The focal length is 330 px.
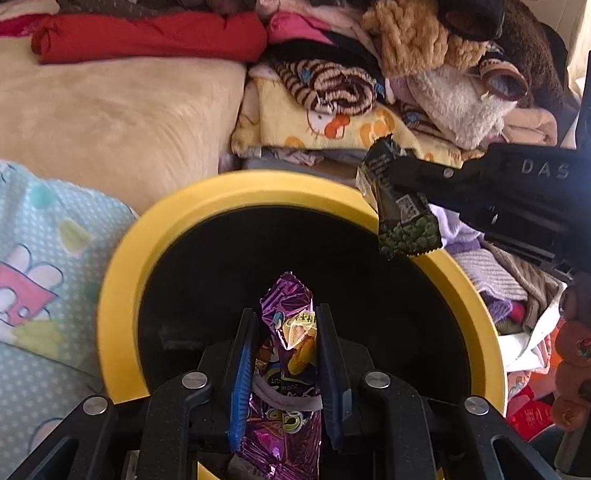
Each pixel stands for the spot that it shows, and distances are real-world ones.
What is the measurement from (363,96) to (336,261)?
487 millimetres

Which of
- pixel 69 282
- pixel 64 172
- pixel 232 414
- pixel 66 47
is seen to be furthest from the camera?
pixel 66 47

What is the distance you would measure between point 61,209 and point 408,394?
0.746 feet

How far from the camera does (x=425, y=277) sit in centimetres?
27.0

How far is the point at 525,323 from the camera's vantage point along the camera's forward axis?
18.70 inches

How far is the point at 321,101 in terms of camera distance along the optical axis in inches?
25.30

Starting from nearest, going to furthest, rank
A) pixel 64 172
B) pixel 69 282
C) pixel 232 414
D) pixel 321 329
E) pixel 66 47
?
pixel 232 414 < pixel 321 329 < pixel 69 282 < pixel 64 172 < pixel 66 47

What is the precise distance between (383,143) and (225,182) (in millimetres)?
120

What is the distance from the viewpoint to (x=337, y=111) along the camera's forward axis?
0.66 meters

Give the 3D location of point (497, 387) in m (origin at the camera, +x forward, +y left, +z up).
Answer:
(0.179, -0.142, -0.102)

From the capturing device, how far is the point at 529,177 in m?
0.10

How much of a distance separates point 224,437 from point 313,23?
0.77 m

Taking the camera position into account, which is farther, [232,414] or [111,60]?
[111,60]

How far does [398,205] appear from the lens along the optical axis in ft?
0.57

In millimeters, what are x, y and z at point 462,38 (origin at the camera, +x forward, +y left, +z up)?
(532, -363, 430)

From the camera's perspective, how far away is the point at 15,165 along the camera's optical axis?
0.592 ft

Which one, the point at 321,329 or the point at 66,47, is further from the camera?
the point at 66,47

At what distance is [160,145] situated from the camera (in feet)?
1.07

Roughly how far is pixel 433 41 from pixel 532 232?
57.5 cm

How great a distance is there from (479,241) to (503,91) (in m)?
0.36

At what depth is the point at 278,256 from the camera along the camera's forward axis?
288 mm

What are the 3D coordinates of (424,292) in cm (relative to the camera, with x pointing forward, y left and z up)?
(26.9, -11.4, -4.6)

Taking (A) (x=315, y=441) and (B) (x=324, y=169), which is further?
(B) (x=324, y=169)
